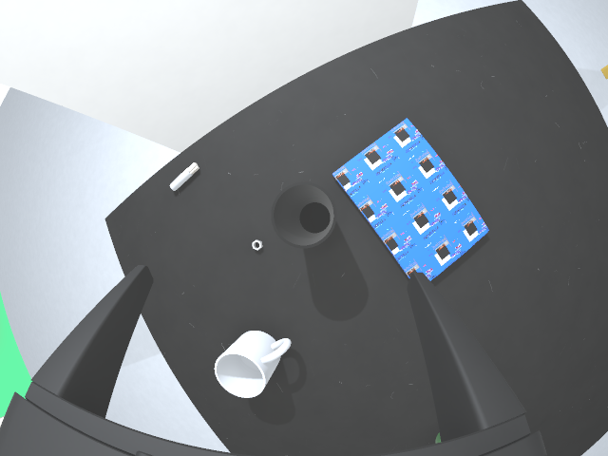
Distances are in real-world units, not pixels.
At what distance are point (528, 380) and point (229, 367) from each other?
509 mm

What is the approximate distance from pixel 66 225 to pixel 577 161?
8.793 feet

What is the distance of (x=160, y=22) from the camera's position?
38.4 cm

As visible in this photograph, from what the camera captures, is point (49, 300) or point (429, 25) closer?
point (429, 25)

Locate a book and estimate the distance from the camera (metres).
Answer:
(412, 201), 0.329 metres

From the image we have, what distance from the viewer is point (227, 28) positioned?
0.502 metres

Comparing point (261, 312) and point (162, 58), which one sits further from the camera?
point (162, 58)

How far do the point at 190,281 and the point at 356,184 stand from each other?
29.3cm

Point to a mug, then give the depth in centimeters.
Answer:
(243, 370), 36.4 centimeters

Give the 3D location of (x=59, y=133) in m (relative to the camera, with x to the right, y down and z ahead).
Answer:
(-2.191, -0.847, 1.592)

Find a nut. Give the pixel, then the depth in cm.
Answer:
(255, 242), 37.4 cm

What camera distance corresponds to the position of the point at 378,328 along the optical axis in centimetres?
35.0

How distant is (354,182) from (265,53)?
22.46 inches

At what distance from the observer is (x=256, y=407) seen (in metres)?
0.383

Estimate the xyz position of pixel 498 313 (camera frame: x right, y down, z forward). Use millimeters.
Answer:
(293, 129, 317)

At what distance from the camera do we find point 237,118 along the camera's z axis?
1.259ft

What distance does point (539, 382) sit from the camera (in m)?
0.295

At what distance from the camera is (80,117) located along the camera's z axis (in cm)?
152.9

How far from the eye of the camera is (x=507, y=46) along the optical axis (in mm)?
302

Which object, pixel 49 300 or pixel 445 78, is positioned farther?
pixel 49 300

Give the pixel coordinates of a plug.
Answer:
(184,177)
